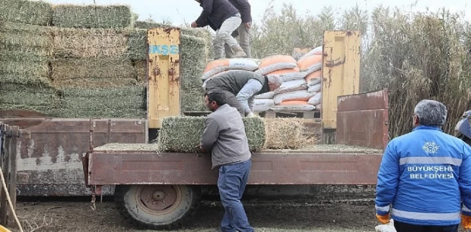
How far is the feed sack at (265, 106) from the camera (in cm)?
821.1
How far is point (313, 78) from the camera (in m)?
8.184
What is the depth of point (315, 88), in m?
8.180
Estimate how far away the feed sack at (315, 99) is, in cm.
814.8
